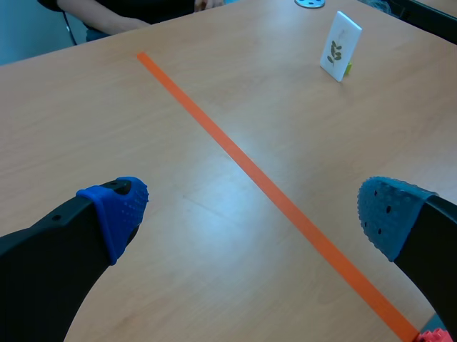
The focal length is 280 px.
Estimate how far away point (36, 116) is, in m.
0.422
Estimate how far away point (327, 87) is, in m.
0.489
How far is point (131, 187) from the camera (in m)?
0.099
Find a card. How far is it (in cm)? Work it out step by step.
Location: (340, 48)
Endpoints: (330, 74), (350, 19)
Apparent size = √((350 − 330)² + (74 − 19)²) = 59 px
True size ≈ 9.4 cm
Distance = focal length × true size ÷ apparent size = 280 × 9.4 ÷ 59 = 44.6 cm
